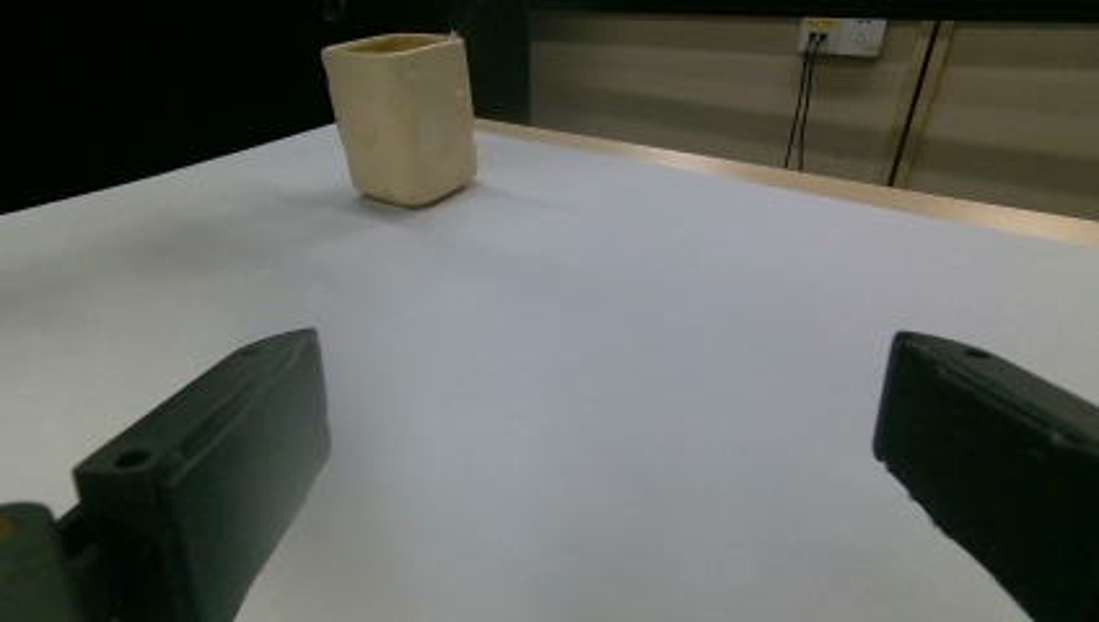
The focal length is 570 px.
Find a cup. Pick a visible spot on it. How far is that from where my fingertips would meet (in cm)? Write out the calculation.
Where the fingertips would meet: at (593, 342), depth ≈ 11.2 cm
Cup: at (397, 73), depth ≈ 36.4 cm
Forward = object depth − fingertip depth = 36.4 − 11.2 = 25.2 cm
Right of the fingertips ≈ -10.7 cm
Down from the fingertips ≈ -16.0 cm
Total distance = √(forward² + right² + down²) = √(25.2² + (-10.7)² + (-16.0)²) = 31.7 cm
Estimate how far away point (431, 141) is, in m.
0.40
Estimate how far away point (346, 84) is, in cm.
38.4
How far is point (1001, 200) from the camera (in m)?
1.24
